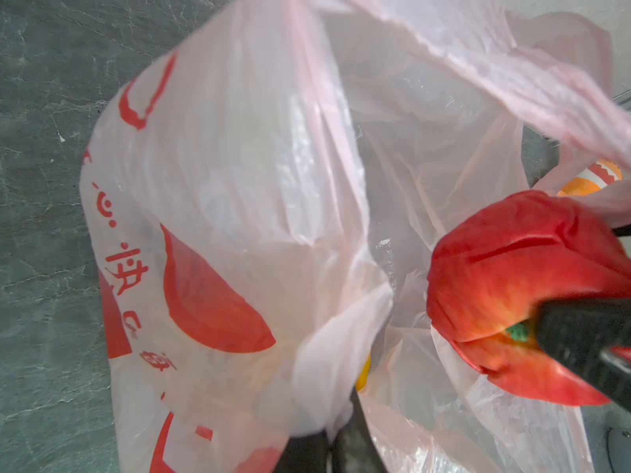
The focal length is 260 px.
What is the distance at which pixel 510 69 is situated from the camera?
0.066 metres

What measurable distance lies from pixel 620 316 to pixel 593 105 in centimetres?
5.2

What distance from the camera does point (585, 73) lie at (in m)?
0.065

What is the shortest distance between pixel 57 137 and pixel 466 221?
265 mm

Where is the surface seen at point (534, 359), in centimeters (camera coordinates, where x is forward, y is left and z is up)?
(8.3, -7.1, -3.7)

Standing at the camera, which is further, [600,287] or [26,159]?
[26,159]

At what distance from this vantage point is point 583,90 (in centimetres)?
6.5

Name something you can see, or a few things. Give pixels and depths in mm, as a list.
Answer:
- red apple (527, 295): 77 mm

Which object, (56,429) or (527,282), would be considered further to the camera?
(56,429)

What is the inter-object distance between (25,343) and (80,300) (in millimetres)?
31

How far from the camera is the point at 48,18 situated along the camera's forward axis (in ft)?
0.686

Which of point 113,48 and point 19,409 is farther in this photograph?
point 113,48

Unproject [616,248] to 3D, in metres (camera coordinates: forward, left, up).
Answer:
(0.074, -0.090, -0.003)

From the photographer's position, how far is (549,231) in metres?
0.078

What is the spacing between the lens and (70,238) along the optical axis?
0.612ft

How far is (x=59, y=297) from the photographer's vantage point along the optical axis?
17.8 centimetres

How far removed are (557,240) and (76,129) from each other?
0.287 metres

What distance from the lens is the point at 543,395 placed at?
0.085 m
